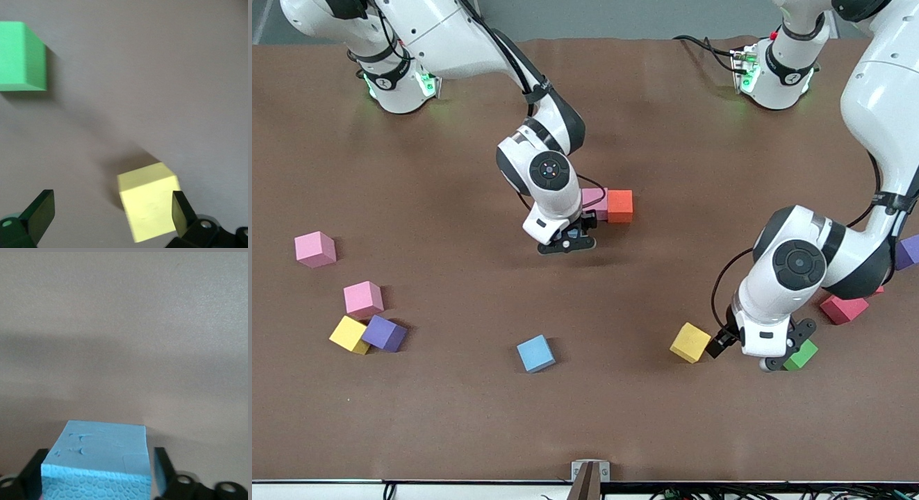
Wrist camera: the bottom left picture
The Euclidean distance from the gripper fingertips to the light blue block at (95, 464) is 2.0 in.
